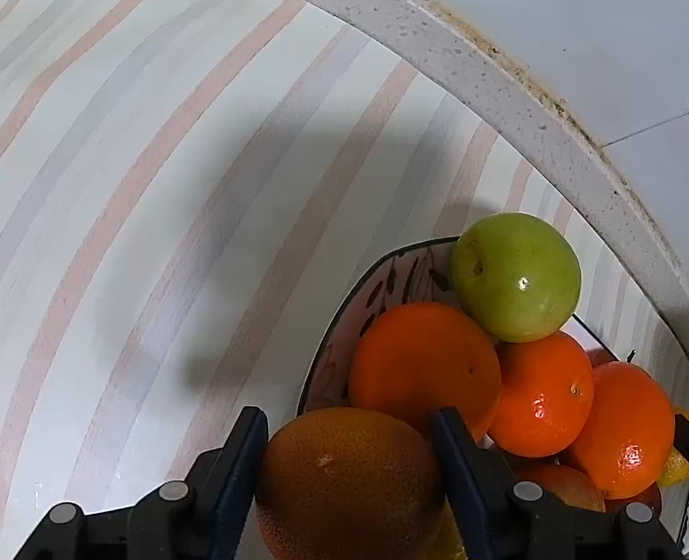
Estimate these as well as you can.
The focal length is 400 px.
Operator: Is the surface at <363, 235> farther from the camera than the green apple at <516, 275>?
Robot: Yep
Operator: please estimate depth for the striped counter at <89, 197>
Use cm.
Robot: 14.7 centimetres
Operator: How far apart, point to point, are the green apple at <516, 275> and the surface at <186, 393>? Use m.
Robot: 0.144 metres
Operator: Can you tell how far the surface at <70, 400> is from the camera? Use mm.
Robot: 132 millimetres
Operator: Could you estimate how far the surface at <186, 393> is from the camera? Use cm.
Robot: 15.2 centimetres
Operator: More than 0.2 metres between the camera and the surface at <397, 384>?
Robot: Nope
